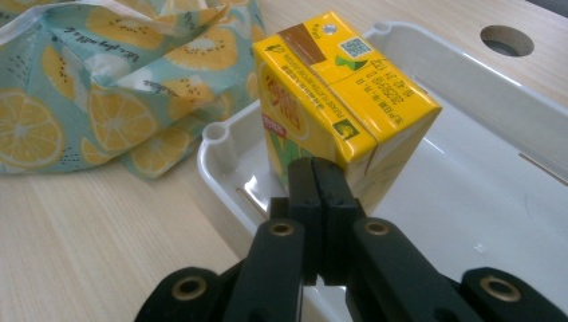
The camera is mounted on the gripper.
the spot at pixel (x=259, y=208) depth (millimeters)	194
the spot at pixel (x=164, y=211) depth estimate (millimeters)	194
the spot at pixel (x=281, y=110) to the spot at pixel (x=399, y=43) straight line (millimeters)	190
the spot at pixel (x=399, y=43) depth (from camera) (millimeters)	246
farther object (the spot at pixel (x=281, y=110) | the spot at pixel (x=529, y=55))	spot at pixel (x=529, y=55)
the spot at pixel (x=525, y=260) range from camera (millimeters)	178
the spot at pixel (x=336, y=73) depth estimate (millimeters)	91
